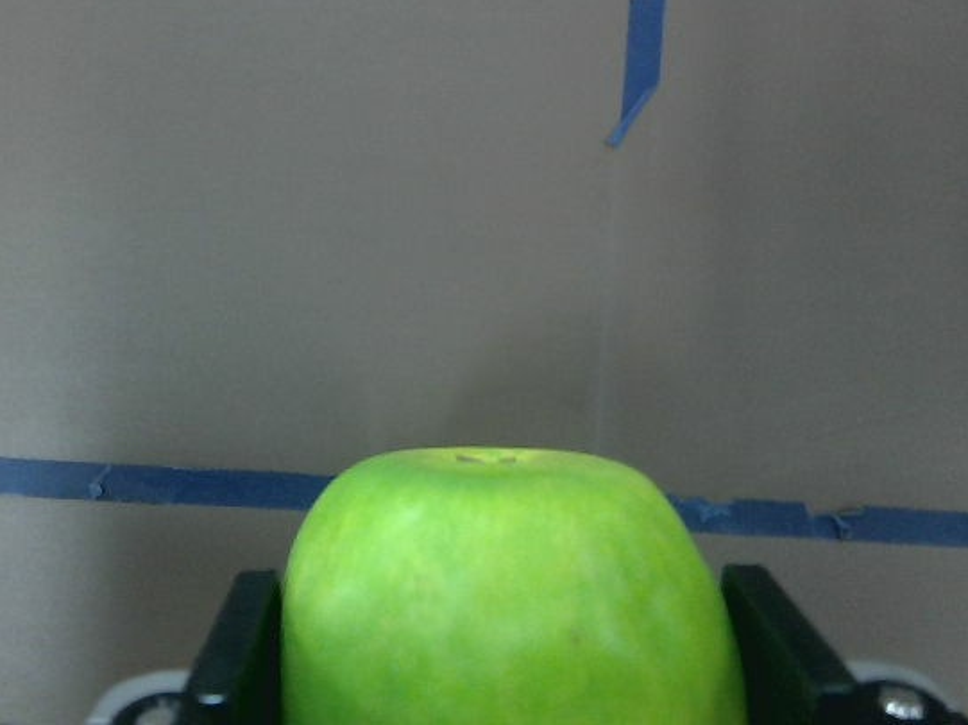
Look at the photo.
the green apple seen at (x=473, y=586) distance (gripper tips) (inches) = 0.3
